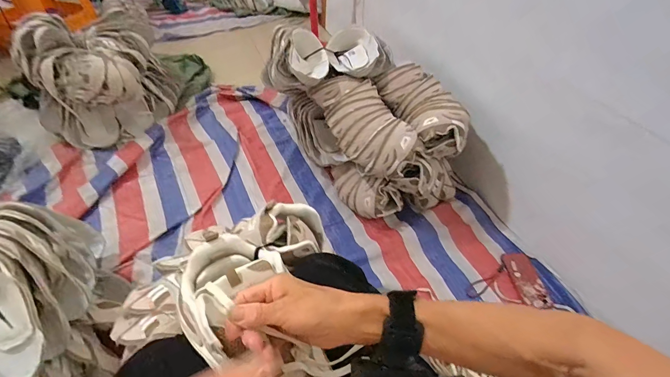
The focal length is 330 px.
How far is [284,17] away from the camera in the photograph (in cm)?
202.9

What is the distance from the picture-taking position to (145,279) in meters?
0.825

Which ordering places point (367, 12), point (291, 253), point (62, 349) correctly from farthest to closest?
point (367, 12) → point (62, 349) → point (291, 253)

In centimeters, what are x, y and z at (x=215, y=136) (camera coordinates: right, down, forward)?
(-44.8, -19.5, 122.3)

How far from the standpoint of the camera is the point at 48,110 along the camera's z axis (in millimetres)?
1076

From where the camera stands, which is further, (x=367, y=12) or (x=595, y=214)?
(x=367, y=12)

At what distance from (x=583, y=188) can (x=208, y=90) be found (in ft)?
4.399

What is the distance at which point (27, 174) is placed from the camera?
1.015 meters

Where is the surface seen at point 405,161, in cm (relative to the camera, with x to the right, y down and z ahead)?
(17.8, -7.0, 82.7)

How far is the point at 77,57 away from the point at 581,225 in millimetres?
1496

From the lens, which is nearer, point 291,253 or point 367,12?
point 291,253

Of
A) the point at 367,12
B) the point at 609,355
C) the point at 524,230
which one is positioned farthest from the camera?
the point at 367,12

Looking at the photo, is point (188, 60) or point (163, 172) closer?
point (163, 172)

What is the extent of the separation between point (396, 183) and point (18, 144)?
123.8cm

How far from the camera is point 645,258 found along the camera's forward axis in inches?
27.59

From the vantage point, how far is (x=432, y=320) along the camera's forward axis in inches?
11.20

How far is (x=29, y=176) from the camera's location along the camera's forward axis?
1.012m

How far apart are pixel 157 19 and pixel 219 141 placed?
4.012ft

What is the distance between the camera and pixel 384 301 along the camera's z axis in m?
0.291

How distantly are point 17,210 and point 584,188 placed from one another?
1.173 metres

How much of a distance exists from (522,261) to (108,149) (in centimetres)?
137.0

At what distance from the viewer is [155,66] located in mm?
1282

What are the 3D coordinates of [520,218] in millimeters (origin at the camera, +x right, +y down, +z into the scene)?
(538, 86, 944)
